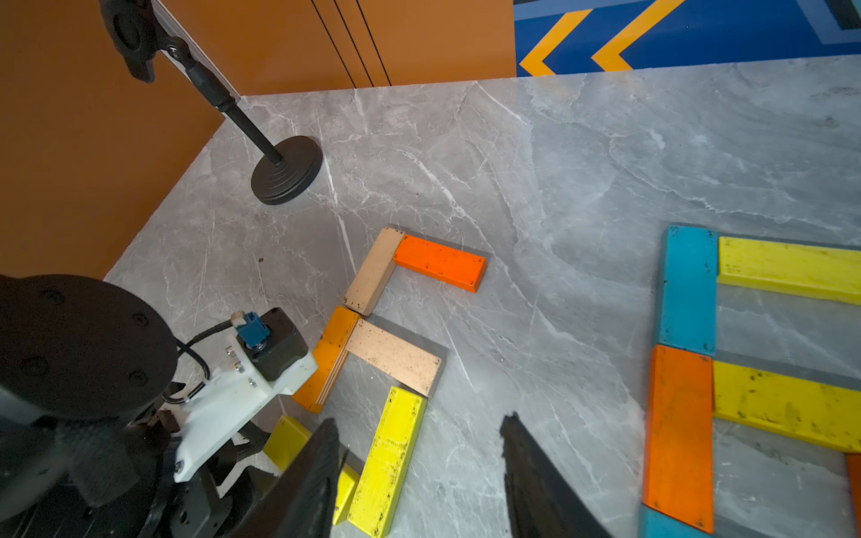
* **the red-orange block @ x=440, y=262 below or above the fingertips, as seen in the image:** above
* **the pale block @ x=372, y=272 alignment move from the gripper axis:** left: 51 millimetres / down: 56 millimetres
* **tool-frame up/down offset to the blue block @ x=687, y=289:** down: 21 millimetres
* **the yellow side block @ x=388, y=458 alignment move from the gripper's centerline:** left: 25 millimetres / down: 133 millimetres
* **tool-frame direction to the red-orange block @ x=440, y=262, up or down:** down
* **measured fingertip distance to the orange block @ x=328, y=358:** 204 millimetres
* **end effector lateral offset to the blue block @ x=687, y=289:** right: 184 millimetres
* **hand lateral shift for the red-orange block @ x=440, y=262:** right: 16 millimetres
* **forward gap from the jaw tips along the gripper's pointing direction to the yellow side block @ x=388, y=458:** 77 millimetres
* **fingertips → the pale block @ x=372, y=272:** 218 millimetres
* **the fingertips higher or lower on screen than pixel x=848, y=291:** lower
